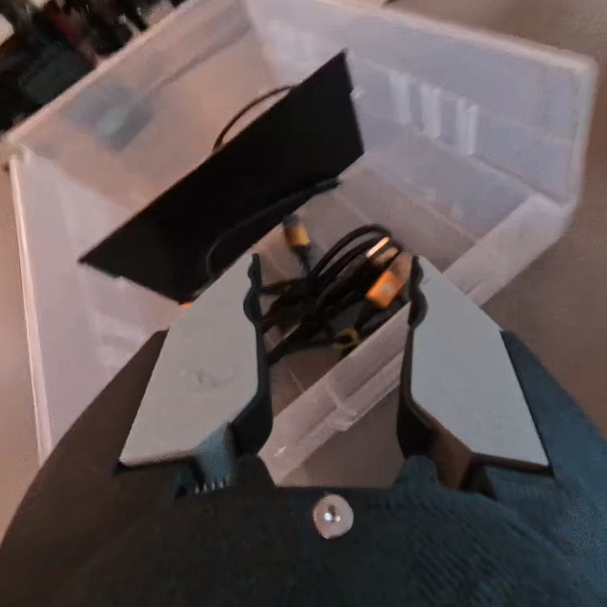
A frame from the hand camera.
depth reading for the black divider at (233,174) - 7.7 inches
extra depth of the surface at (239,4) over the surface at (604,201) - 3.4 inches
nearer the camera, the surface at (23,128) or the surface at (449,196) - The surface at (449,196)
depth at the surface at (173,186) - 7.3 inches
